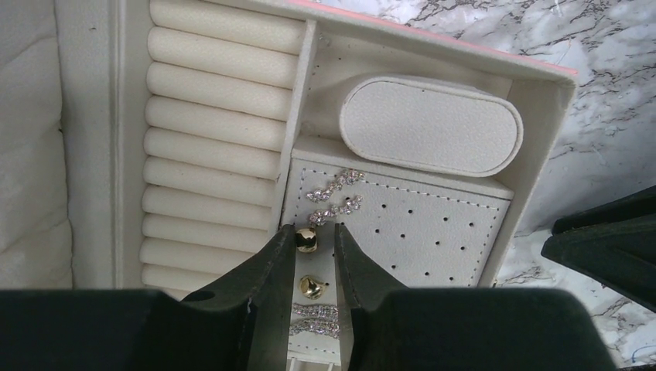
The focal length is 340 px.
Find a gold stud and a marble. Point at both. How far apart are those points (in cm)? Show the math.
Gold stud: pixel (306, 235), depth ≈ 14.9 cm
Marble: pixel (586, 35), depth ≈ 19.6 cm
Difference across the image ≈ 19.7 cm
Depth difference = 19.6 − 14.9 = 4.7 cm
Straight-line distance = √(difference across the image² + depth difference²) = √(19.7² + 4.7²) = 20.3 cm
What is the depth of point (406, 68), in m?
0.159
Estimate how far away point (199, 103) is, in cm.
14.1
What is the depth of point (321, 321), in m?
0.165
